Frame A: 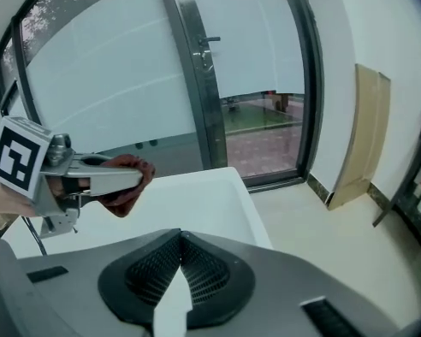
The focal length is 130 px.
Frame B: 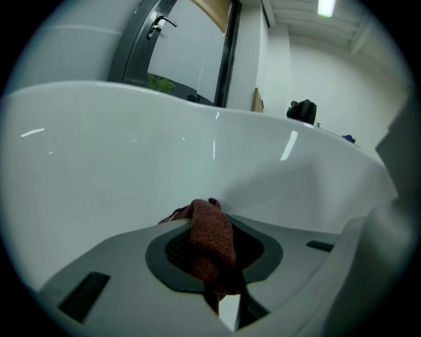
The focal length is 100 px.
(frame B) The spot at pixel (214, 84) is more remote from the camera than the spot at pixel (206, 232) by 67.0 cm.
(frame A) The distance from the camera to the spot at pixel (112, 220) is 51.3 cm.
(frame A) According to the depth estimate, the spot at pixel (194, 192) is 48.3 cm from the camera.
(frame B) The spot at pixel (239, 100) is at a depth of 82.7 cm.
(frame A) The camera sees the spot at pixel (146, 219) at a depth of 51.9 cm.
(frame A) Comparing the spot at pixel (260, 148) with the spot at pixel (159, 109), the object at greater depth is the spot at pixel (260, 148).
